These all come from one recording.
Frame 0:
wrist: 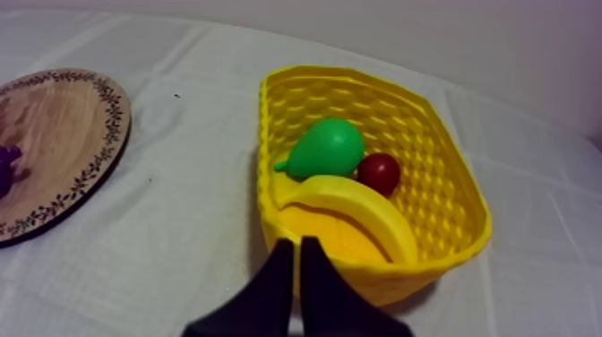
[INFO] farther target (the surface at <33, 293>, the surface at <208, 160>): The surface at <208, 160>
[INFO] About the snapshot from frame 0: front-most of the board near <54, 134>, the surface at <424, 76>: The board near <54, 134>
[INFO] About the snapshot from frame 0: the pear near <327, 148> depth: 33.3 cm
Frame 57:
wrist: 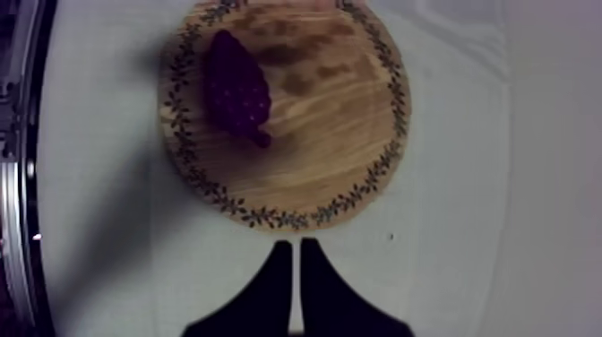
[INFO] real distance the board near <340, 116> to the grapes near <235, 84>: 14.0 cm
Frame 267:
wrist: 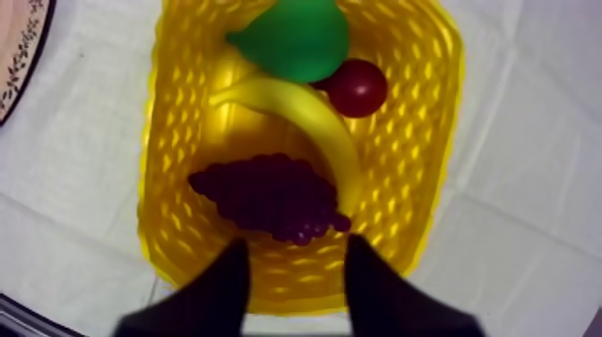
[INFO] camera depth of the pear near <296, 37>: 21.4 cm
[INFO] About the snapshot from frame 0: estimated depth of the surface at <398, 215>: 31.6 cm
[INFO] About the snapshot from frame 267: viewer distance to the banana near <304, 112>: 24.7 cm
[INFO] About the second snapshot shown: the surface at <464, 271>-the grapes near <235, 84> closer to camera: The grapes near <235, 84>
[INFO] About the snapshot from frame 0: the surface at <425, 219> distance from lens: 31.3 cm
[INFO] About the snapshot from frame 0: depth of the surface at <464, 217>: 27.0 cm
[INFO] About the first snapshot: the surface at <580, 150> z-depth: 59.4 cm
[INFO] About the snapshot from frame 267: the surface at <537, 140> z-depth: 32.6 cm
